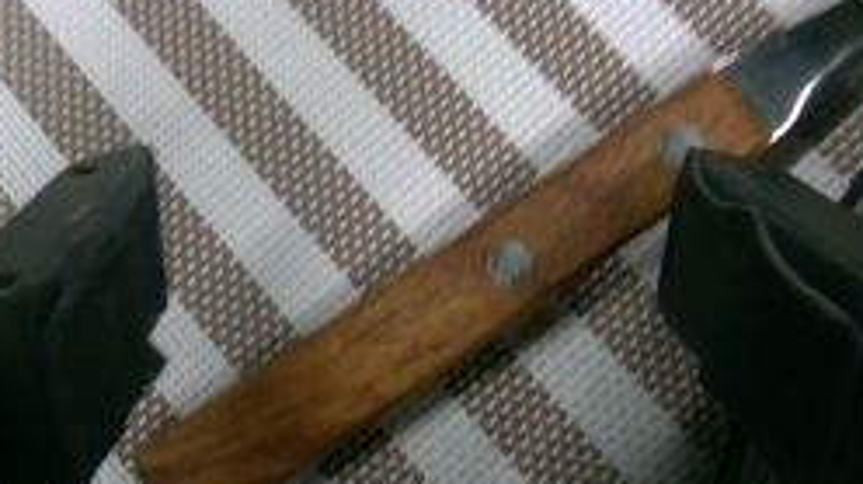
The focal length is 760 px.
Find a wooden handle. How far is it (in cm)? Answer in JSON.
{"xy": [433, 315], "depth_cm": 10.4}
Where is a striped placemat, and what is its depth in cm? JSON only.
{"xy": [356, 5], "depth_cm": 12.7}
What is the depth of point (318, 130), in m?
0.12
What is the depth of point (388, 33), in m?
0.13
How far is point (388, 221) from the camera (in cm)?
12.1
